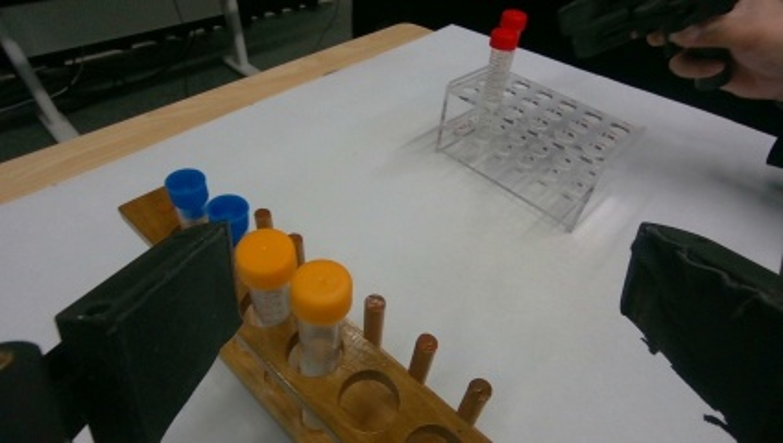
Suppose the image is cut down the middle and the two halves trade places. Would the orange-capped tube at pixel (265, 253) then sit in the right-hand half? yes
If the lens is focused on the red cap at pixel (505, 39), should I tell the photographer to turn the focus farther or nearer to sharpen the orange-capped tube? nearer
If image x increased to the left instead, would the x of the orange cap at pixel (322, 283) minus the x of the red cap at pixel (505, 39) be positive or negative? positive
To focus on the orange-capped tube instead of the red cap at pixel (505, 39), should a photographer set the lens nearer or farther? nearer
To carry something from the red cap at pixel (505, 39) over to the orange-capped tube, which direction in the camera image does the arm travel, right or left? left
